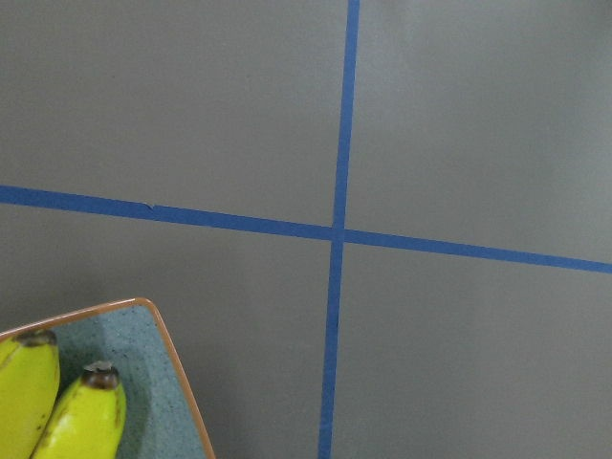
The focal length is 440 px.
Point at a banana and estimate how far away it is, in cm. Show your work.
Pixel: (86, 425)
Edge pixels: (57, 404), (122, 434)
Size in the image = √((122 - 57)² + (434 - 404)²) = 72 px
Real size ≈ 3.2 cm
Distance = focal length · real size / size in the image = 440 · 3.2 / 72 = 19.6 cm
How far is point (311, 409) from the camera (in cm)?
31.5
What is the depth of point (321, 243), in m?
0.327
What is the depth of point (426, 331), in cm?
35.9
